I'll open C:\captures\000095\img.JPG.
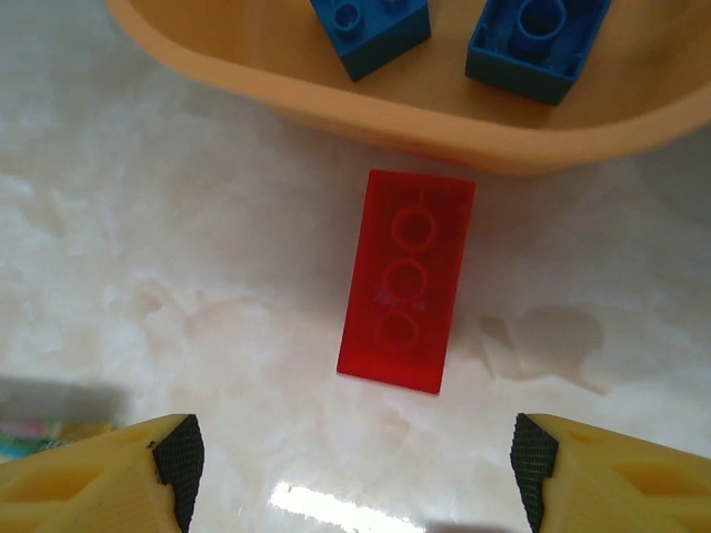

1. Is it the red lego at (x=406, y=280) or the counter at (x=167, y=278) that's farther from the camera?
The counter.
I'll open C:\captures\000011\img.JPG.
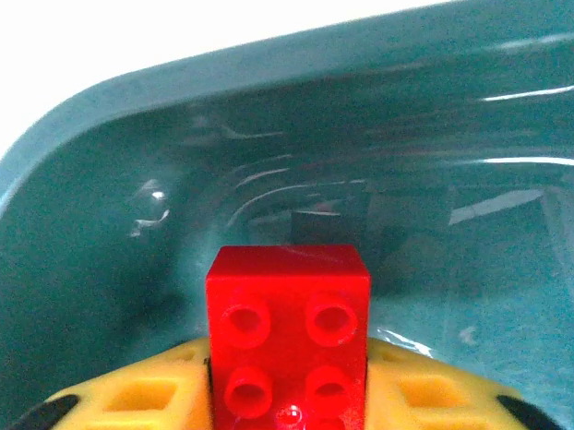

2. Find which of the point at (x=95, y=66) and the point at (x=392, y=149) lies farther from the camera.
The point at (x=95, y=66).
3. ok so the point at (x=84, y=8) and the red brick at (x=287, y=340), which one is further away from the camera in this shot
The point at (x=84, y=8).
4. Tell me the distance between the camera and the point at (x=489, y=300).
9.8 centimetres.
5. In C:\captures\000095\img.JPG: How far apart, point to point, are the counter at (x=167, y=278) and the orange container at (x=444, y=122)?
13.1 centimetres.
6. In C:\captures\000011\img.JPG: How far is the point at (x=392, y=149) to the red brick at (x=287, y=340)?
5.4 centimetres.
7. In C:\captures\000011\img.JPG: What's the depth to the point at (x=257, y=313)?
7.1 centimetres.
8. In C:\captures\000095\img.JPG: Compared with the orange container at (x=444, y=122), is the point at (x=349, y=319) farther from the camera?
Yes.
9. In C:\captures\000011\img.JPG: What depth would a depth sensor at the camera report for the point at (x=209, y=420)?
7.6 centimetres.
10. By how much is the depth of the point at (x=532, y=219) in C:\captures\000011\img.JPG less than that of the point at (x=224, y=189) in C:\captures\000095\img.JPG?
7.8 centimetres.
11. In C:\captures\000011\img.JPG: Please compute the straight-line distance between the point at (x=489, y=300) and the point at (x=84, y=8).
15.8 centimetres.
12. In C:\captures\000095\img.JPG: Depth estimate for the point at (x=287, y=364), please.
16.2 centimetres.
